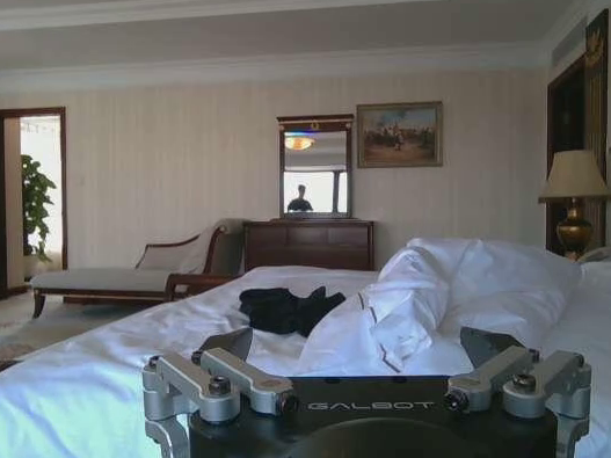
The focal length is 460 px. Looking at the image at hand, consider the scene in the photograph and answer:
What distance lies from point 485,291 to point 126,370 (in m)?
0.811

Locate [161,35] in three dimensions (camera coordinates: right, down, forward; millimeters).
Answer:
(-1230, -1662, 3986)

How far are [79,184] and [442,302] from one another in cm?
491.2

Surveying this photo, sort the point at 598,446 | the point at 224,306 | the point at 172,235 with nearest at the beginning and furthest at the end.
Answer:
the point at 598,446, the point at 224,306, the point at 172,235

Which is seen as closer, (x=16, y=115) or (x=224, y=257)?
(x=224, y=257)

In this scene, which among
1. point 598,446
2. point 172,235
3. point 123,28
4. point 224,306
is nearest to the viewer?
point 598,446

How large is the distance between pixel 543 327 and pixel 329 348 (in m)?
0.627

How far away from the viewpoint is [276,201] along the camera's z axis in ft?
14.794

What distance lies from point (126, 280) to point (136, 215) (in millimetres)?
969

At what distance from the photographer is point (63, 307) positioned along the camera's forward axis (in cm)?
463.7

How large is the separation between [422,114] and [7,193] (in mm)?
4541

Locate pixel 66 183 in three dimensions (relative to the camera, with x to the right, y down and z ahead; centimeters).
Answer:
(-250.6, -47.5, 493.1)

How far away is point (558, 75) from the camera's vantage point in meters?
3.688

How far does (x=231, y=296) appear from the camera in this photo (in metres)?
1.679

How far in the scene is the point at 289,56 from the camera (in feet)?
14.578

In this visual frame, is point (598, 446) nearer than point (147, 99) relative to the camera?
Yes

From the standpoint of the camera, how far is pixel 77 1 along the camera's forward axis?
3650mm

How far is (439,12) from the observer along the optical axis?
11.298 feet

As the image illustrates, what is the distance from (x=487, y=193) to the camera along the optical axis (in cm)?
412.6

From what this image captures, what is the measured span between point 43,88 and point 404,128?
12.446ft

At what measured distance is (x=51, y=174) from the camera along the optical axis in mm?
5263

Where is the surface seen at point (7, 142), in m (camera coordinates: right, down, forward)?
(-3.266, -0.955, 5.179)

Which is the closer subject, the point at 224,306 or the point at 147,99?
the point at 224,306
